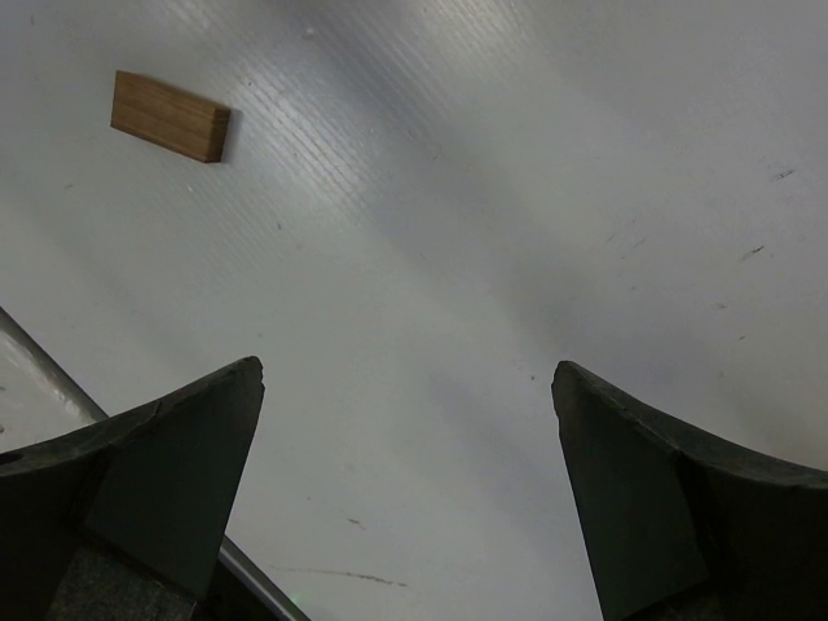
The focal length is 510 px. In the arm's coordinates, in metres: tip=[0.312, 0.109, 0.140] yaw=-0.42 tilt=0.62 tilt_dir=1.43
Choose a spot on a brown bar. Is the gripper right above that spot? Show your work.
Brown bar: pixel (170, 117)
Where the gripper would land: (464, 276)
Gap right in the picture ~ -0.154 m
Gap up in the picture ~ 0.082 m
Picture right, in the arm's axes = (cos(yaw), sin(yaw)) = (cos(-0.42), sin(-0.42)) = (0.913, -0.408)
Picture up, in the arm's axes = (-sin(yaw), cos(yaw)) = (0.408, 0.913)
Move = gap right * picture right + gap up * picture up = -0.154 * (0.913, -0.408) + 0.082 * (0.408, 0.913) = (-0.107, 0.138) m
Target = tip + move = (0.312, 0.109) + (-0.107, 0.138) = (0.205, 0.247) m
Length of the move = sqrt((-0.107)**2 + 0.138**2) = 0.175 m
Lined up (within 0.02 m)? 0.175 >= 0.02, so no
